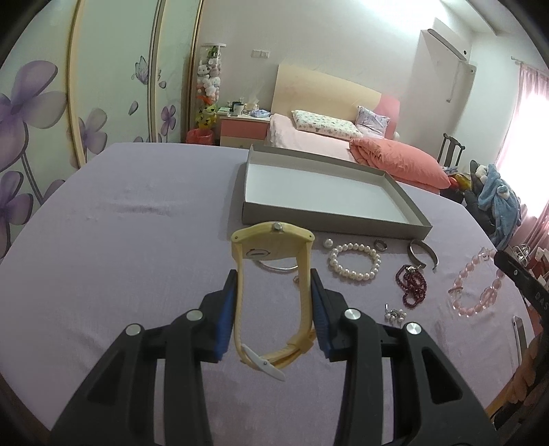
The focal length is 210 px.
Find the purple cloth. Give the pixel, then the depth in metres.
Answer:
[103,257], 0.185 metres

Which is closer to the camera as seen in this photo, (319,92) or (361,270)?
(361,270)

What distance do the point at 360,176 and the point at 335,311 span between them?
432 mm

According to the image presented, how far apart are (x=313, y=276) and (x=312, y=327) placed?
2.7 cm

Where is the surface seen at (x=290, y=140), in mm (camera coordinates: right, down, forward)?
(126, -621, 1473)

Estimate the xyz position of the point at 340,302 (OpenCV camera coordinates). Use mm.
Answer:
(28, 33, 82)

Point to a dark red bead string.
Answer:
(411,287)

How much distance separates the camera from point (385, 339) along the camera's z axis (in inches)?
2.40

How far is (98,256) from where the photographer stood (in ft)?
0.602

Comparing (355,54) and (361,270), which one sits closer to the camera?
(361,270)

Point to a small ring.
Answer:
[380,244]

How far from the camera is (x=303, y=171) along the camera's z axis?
420 millimetres

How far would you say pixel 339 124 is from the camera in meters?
1.787

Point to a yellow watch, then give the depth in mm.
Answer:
[273,236], 111 mm

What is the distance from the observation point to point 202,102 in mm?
1746

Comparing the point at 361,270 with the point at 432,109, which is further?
the point at 432,109

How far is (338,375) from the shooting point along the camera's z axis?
14.5cm

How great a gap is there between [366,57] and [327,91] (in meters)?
0.671

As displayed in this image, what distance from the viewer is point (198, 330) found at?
0.217 feet

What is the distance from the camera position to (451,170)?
1784mm

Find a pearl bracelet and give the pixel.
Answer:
[354,261]

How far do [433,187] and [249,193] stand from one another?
150.3 cm
